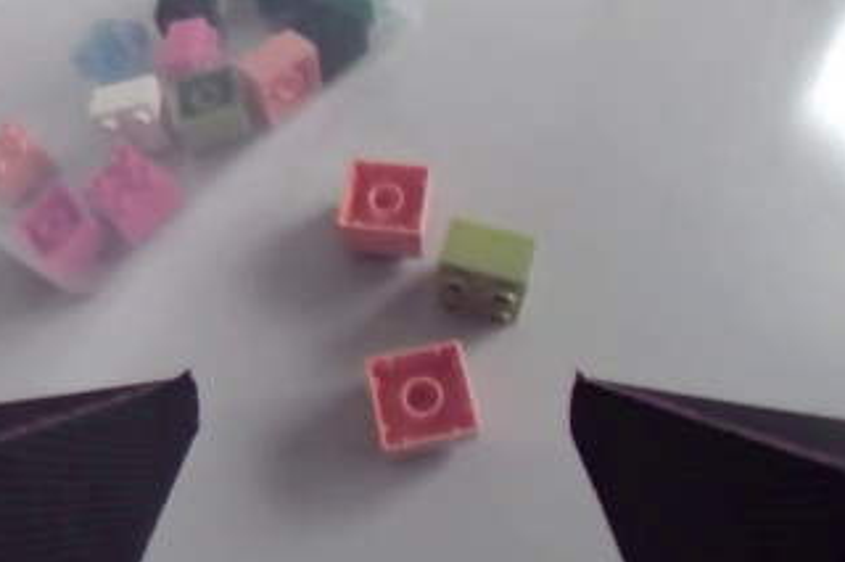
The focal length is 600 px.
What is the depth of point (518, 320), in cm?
22.1
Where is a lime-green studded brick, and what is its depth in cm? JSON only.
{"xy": [484, 270], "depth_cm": 19.7}
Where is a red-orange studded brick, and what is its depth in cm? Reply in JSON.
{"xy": [384, 204], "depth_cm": 23.4}
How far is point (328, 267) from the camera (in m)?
0.238
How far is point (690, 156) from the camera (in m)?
0.254
